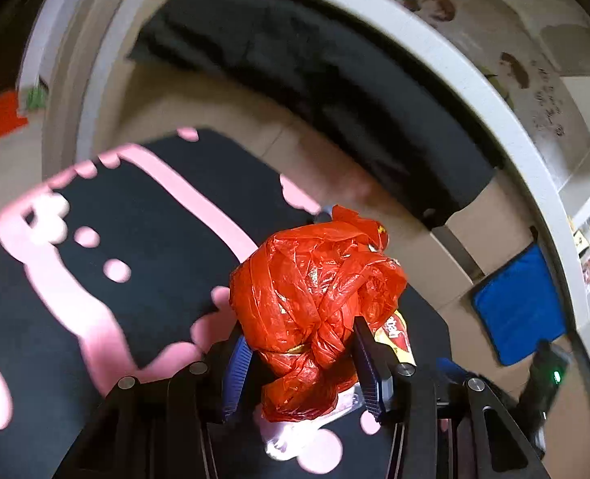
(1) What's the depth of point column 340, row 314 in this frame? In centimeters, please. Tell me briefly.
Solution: Seen from the camera, point column 340, row 314 lies at a depth of 10.5 cm.
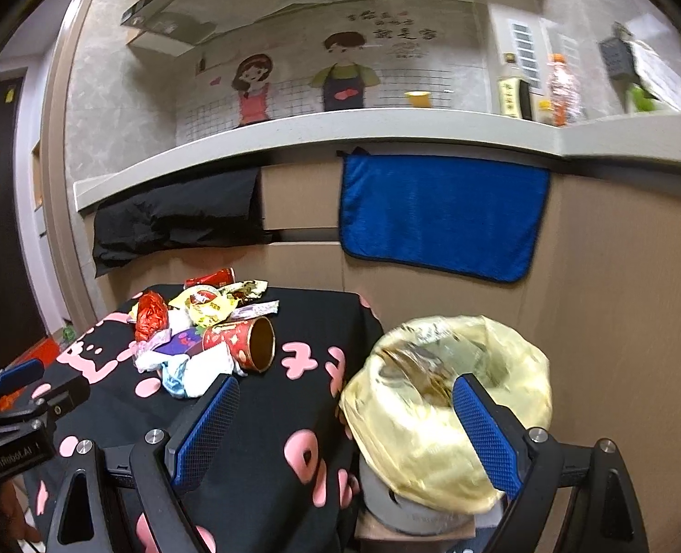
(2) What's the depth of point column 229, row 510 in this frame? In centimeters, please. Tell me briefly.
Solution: Seen from the camera, point column 229, row 510 lies at a depth of 16.6 cm.
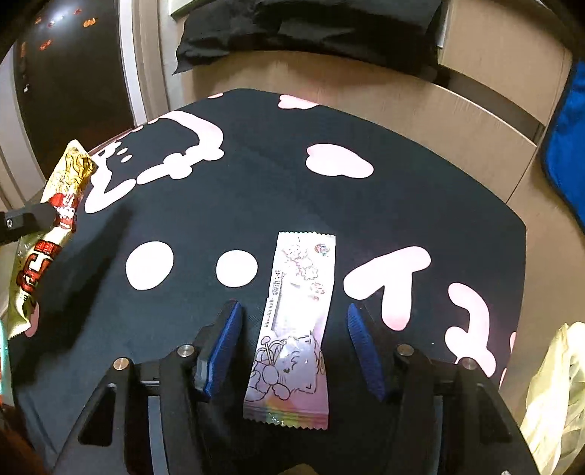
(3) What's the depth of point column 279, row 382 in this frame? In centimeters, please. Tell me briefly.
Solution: Seen from the camera, point column 279, row 382 lies at a depth of 9.3 cm.
